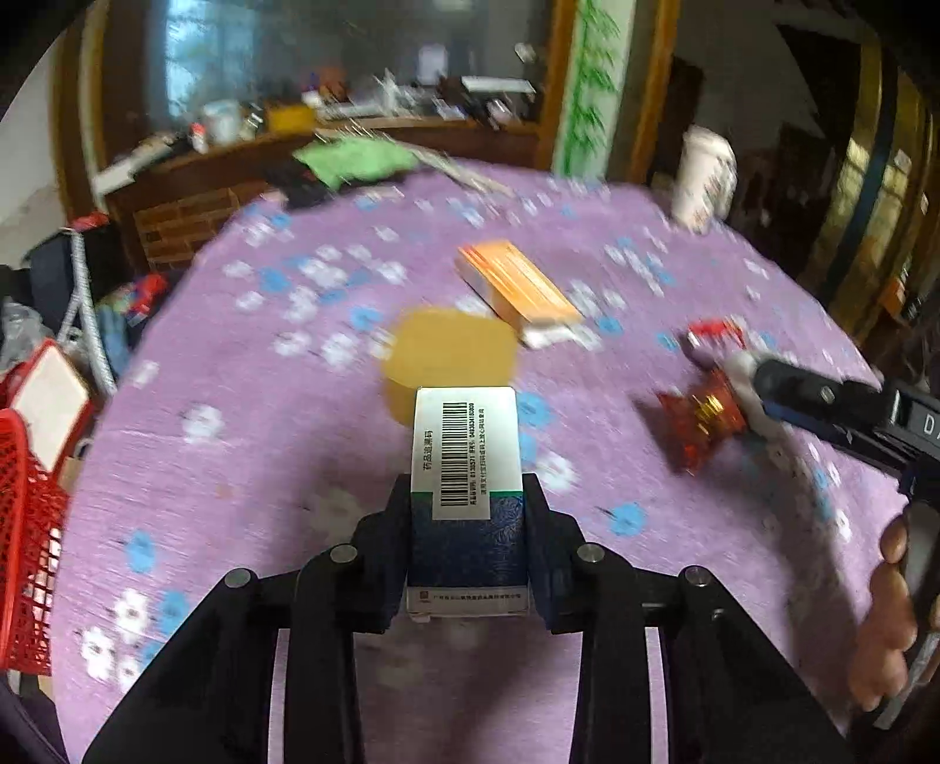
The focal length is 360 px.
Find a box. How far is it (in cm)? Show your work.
Pixel: (468, 532)
Endpoints: (411, 503), (523, 501)
Span in the image = √((523 − 411)² + (503 − 501)²) = 112 px
True span ≈ 3.3 cm
Distance from the camera = focal length × true span / span in the image = 360 × 3.3 / 112 = 10.6 cm
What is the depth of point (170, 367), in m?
0.188
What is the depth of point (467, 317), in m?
0.197
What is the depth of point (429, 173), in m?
0.488
